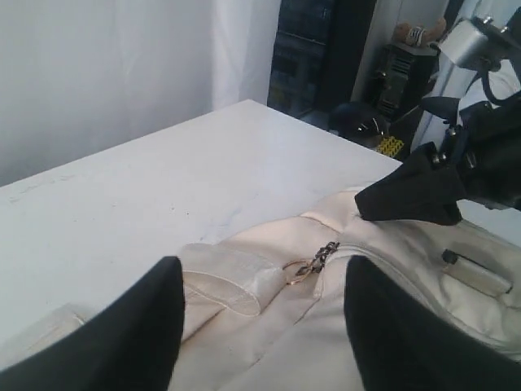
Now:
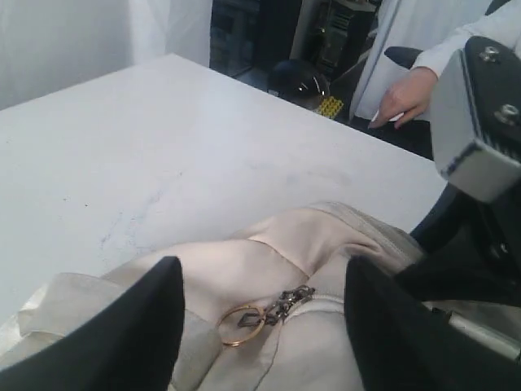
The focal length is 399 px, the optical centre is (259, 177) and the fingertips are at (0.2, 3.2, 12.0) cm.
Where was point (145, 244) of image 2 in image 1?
[231, 234]
